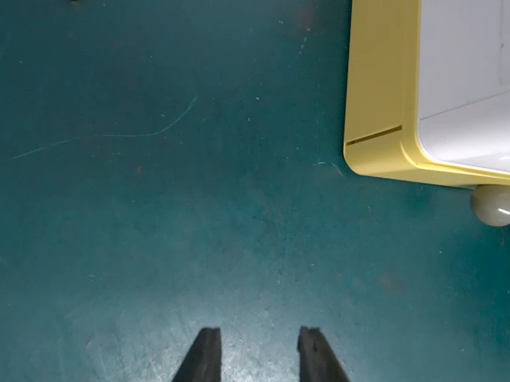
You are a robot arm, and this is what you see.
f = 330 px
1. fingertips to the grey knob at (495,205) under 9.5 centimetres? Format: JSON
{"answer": false}
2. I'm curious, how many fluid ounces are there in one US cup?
8 fluid ounces
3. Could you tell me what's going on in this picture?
A gripper's two dark fingertips reach in over a scuffed dark teal surface, with part of a yellow and white object with a rounded knob at the upper right.
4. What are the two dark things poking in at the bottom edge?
They look like the fingertips of the gripper that carries the camera.
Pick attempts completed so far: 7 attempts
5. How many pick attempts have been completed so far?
7 attempts
